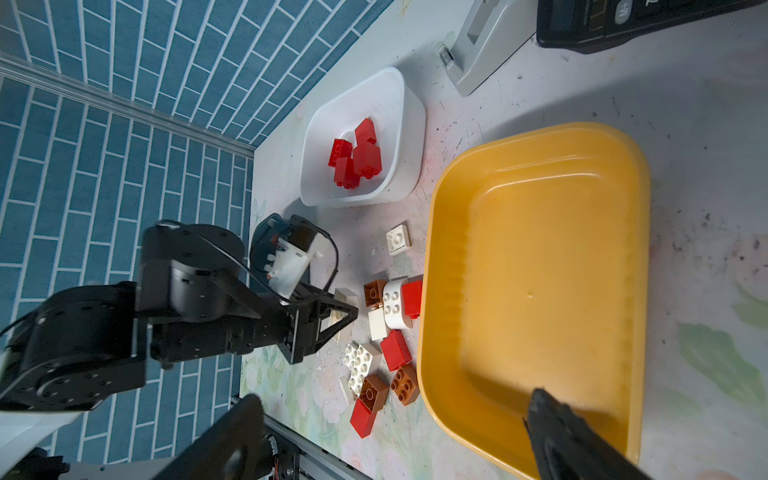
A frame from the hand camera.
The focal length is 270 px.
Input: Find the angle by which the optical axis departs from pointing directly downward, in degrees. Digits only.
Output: 46
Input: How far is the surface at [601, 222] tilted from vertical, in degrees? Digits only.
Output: 86
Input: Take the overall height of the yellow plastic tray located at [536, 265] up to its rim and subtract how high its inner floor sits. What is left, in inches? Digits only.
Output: 2.5
